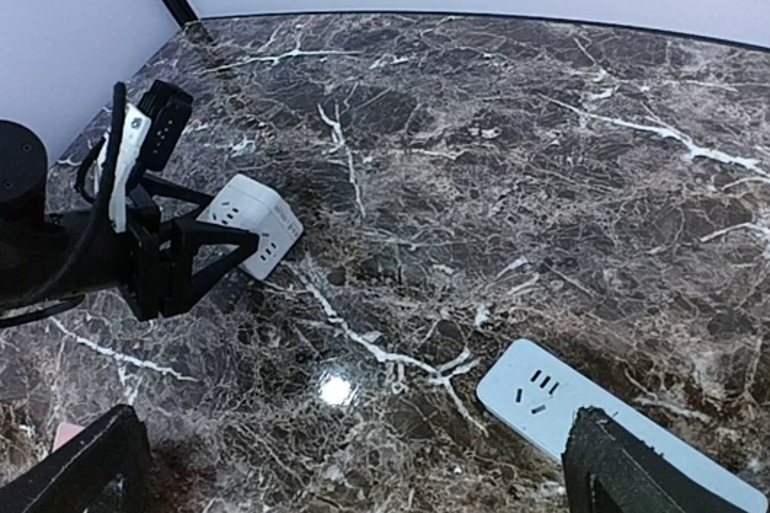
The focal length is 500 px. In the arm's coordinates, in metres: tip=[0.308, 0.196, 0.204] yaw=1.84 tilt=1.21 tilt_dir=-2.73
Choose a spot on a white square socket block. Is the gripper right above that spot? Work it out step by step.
White square socket block: pixel (246, 204)
Where the gripper would land: (482, 509)
Offset right in the picture ≈ -0.142 m
Offset up in the picture ≈ 0.219 m
Picture right, in the arm's axes = (cos(yaw), sin(yaw)) = (cos(1.84), sin(1.84)) = (-0.266, 0.964)
Picture up, in the arm's axes = (-sin(yaw), cos(yaw)) = (-0.964, -0.266)
Move = offset right × picture right + offset up × picture up = -0.142 × (-0.266, 0.964) + 0.219 × (-0.964, -0.266) = (-0.173, -0.195) m
Target = tip + move = (0.308, 0.196) + (-0.173, -0.195) = (0.135, 0.001) m
Distance to move = √((-0.173)² + (-0.195)²) = 0.261 m
Lined up (within 0.02 m)? 0.261 ≥ 0.02, so no
